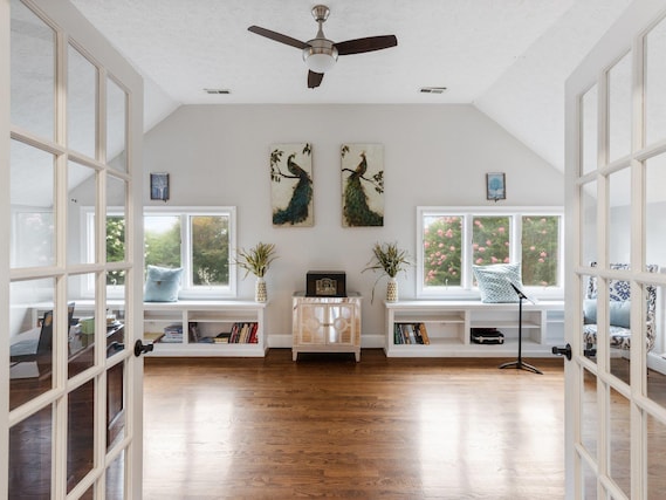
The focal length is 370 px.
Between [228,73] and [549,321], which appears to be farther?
[549,321]

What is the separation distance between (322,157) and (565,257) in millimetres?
3317

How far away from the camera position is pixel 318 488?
1853mm

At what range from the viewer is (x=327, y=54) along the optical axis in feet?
7.71

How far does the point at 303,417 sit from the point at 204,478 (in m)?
0.81

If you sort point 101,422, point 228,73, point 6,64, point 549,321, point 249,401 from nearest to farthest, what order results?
point 6,64, point 101,422, point 249,401, point 228,73, point 549,321

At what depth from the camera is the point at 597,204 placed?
114 centimetres

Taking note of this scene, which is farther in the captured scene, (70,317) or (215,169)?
(215,169)

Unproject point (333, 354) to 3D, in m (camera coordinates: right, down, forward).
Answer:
(0.00, 1.16, 4.14)

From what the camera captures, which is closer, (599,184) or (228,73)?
(599,184)

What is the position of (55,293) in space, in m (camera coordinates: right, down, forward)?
(-0.68, 0.11, 0.90)

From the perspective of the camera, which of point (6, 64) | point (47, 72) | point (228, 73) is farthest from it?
point (228, 73)

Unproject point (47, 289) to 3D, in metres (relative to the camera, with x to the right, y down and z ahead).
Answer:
(-0.68, 0.09, 0.88)

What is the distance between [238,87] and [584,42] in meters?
2.99

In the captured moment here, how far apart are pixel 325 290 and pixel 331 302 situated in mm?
165

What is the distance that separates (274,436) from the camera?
7.70ft

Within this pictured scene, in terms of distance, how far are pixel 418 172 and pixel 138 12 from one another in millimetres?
3037

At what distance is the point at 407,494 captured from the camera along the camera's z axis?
1.83m

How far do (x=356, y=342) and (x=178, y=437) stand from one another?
6.46 ft

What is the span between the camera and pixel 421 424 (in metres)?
2.52

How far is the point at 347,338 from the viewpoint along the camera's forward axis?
388cm

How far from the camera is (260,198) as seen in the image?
4.33m

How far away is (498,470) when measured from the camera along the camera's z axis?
203 cm
